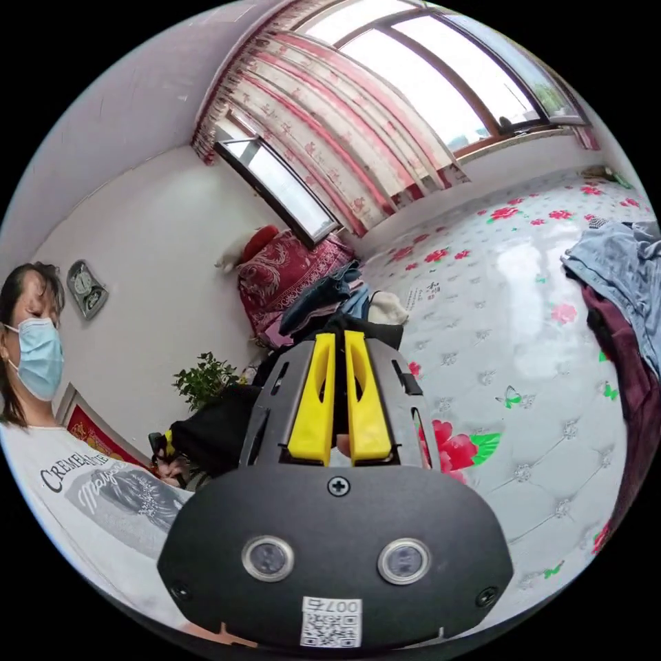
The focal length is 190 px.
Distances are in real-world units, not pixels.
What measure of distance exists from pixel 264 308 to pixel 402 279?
107.0 centimetres

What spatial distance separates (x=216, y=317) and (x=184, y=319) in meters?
0.278

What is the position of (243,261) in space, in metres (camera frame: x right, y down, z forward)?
(-0.764, -0.650, 1.514)

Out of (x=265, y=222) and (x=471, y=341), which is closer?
(x=471, y=341)

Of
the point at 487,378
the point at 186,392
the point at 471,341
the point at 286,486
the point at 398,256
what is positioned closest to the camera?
the point at 286,486

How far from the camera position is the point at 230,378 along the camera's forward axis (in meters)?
1.062

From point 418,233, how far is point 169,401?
2386 millimetres

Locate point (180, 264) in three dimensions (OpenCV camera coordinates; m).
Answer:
(-1.343, -0.644, 1.337)

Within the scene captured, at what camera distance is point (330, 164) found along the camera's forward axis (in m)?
1.205

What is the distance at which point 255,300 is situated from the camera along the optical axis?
5.051 ft

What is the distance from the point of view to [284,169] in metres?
1.539

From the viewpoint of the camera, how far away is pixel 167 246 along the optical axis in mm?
1269

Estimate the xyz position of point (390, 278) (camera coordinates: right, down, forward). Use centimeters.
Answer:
(36.3, -35.1, 110.8)

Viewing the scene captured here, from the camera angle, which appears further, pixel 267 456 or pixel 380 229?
pixel 380 229

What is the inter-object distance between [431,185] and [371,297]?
1089mm

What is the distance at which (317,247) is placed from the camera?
1.645 metres

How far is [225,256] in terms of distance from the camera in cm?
149.4

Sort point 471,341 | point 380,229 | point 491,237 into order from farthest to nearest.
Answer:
1. point 380,229
2. point 491,237
3. point 471,341

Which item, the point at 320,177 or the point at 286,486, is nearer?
the point at 286,486

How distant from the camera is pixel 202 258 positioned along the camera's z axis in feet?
4.808

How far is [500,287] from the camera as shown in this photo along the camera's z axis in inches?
18.78

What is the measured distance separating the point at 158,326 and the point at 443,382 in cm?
184.2

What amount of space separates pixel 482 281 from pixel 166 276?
2108 mm
